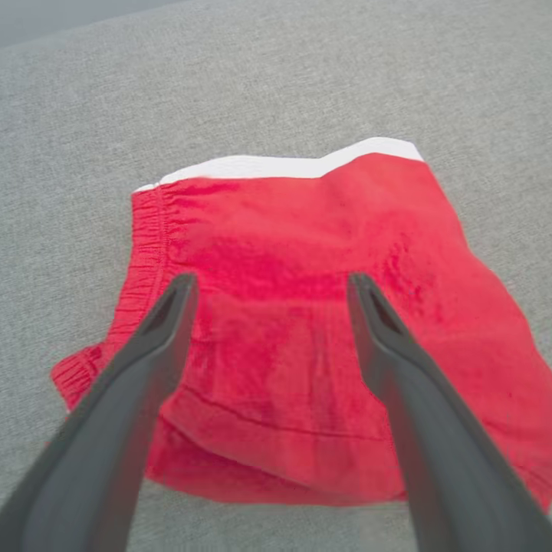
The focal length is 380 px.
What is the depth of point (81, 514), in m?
0.054
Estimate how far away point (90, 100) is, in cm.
26.4
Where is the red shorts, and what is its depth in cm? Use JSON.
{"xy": [308, 231], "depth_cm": 18.9}
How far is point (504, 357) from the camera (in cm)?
16.1
